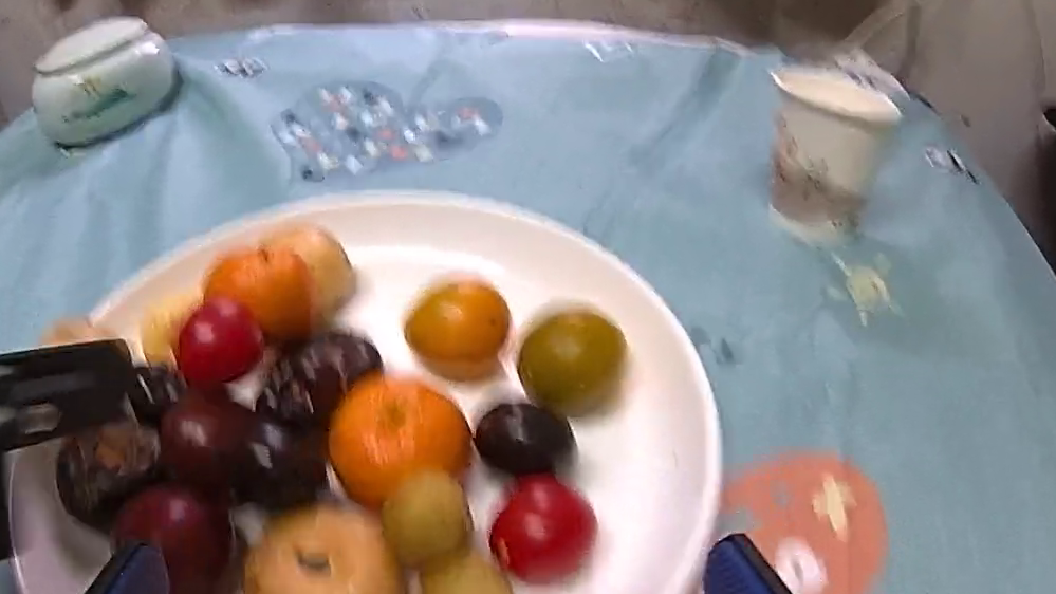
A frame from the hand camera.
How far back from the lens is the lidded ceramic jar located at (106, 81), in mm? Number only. 459
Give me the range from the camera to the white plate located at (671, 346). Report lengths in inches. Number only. 9.0
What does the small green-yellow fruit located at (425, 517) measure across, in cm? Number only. 2.5
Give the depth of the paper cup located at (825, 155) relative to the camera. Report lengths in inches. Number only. 10.9
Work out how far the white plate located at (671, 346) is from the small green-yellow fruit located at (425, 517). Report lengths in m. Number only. 0.115
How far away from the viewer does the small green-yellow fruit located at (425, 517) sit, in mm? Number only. 173
